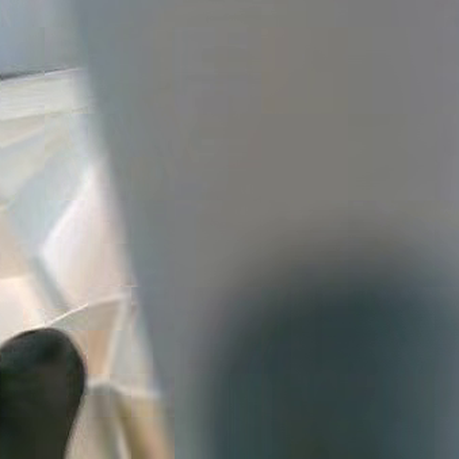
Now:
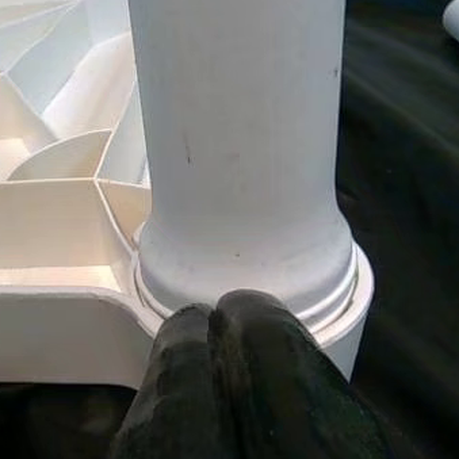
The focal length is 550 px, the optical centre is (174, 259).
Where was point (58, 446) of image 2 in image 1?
out of view
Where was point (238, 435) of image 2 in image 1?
on the gripper
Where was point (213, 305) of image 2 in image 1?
out of view
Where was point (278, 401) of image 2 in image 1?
on the gripper
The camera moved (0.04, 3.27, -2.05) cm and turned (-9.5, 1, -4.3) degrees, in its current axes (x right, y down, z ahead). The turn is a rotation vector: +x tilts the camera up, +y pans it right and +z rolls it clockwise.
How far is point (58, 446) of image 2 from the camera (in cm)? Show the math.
Same point in image 1: out of view, so can't triangulate
Estimated depth ≈ 14.0 cm
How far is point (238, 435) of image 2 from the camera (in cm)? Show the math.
Same point in image 1: it moves with the camera, so can't triangulate
Estimated depth ≈ 6.2 cm
